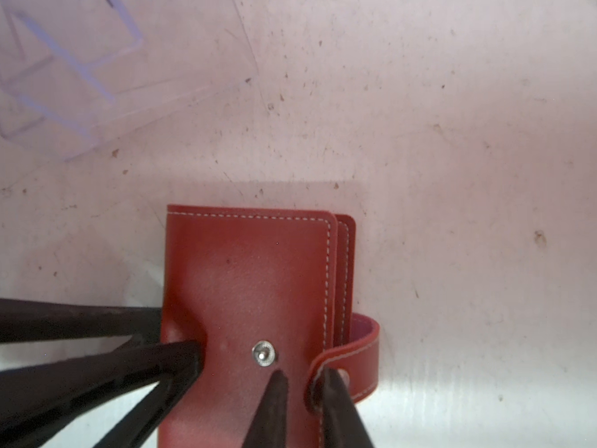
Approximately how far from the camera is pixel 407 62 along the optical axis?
0.13 metres

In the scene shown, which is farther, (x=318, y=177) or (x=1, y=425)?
(x=318, y=177)

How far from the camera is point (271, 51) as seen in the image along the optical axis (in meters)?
0.13

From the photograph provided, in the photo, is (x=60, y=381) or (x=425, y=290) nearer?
(x=60, y=381)

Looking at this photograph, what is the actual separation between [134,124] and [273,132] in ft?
0.21

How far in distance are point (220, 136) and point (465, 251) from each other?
120 millimetres

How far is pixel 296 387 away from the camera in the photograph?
0.12 metres

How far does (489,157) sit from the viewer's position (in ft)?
0.43

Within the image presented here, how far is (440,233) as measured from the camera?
0.13 metres

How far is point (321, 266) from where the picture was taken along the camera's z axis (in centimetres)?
11.3

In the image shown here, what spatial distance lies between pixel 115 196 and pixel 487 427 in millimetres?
194

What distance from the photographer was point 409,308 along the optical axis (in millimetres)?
134

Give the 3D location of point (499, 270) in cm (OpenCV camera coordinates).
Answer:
(8.9, 1.9, 13.2)

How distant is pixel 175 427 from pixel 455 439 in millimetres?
122

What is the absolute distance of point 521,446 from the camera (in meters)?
0.13

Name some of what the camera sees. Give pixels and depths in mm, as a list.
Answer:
- red card holder (248, 282): 118 mm

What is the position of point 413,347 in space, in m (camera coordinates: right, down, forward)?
(0.051, 0.052, 0.135)
